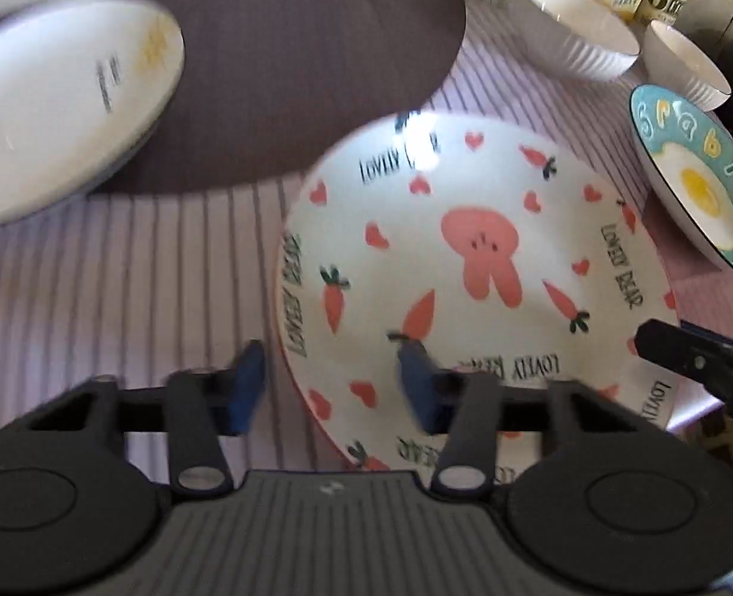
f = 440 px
Question: How far back from the lens is the spot at pixel [478, 214]?
A) 230 mm B) 118 mm C) 31 mm D) 60 mm
Answer: A)

Question: Compute the norm of the vector from the spot at pixel [194, 69] to the spot at pixel [212, 207].
A) 115 mm B) 52 mm C) 35 mm D) 77 mm
Answer: A)

Question: Along the optical axis, what's the offset from the spot at pixel [69, 286] to the spot at pixel [165, 1]?
A) 103 mm B) 206 mm
Answer: A)

